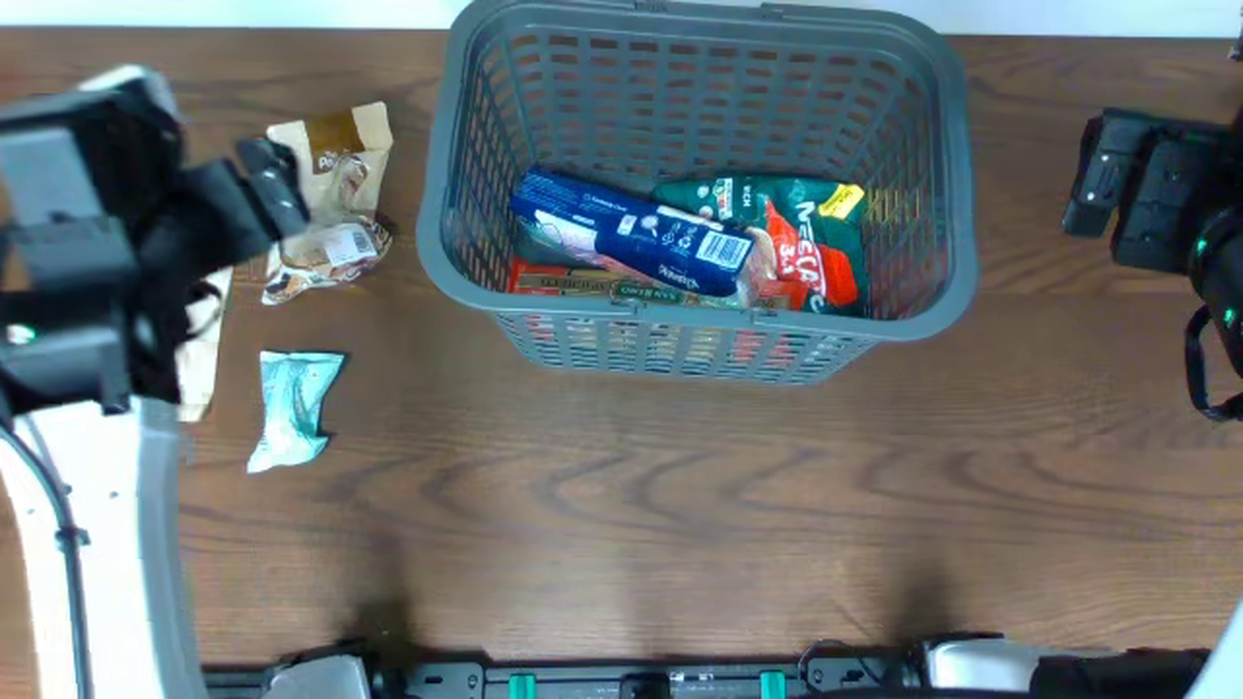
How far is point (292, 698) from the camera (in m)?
0.58
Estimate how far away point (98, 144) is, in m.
0.43
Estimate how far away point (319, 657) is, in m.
0.68
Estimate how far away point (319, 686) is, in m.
0.61
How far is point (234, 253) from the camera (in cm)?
56.9
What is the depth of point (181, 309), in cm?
45.3
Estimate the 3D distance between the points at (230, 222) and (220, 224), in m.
0.006
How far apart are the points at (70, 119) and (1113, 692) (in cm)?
58.3
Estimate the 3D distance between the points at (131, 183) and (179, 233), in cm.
5.6
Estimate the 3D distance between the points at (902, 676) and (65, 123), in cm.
67.4
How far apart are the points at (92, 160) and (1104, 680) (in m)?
0.57
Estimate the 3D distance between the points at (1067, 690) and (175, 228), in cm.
54.3
